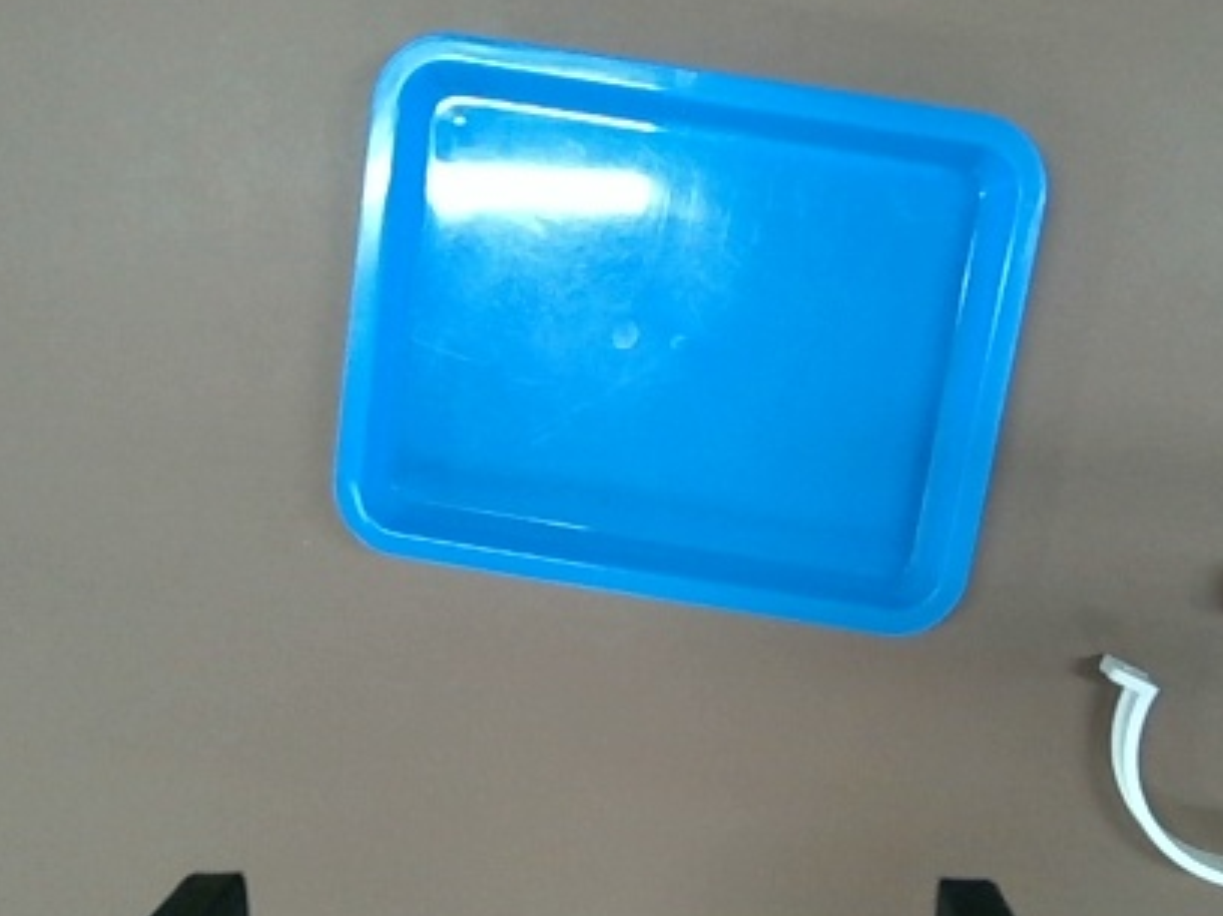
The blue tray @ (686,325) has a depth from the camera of 0.611 meters.
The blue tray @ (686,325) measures 0.333 meters across.
